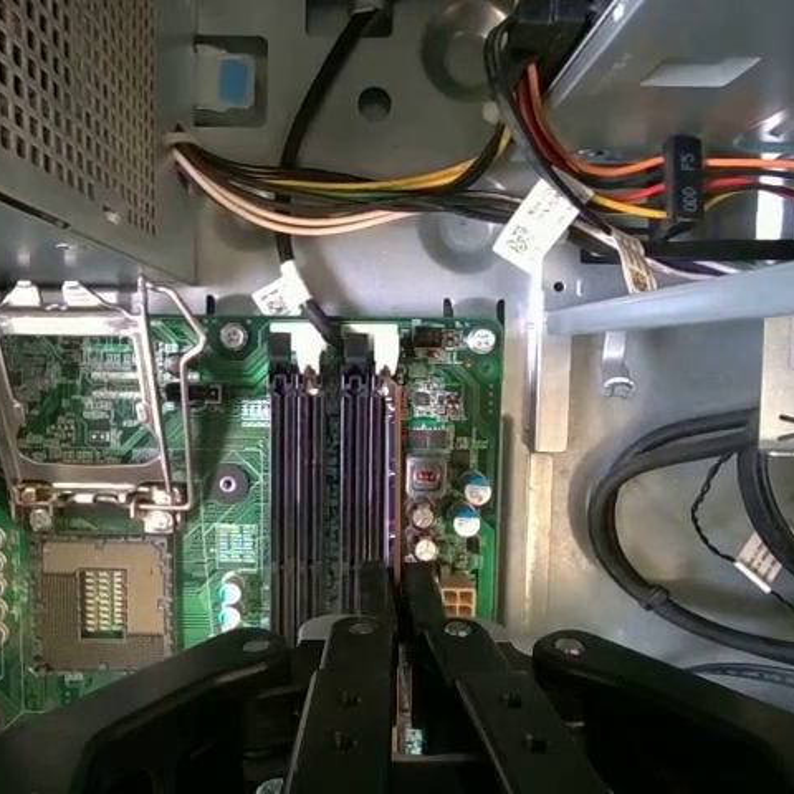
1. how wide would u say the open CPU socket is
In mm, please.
38
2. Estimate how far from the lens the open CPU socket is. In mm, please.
197
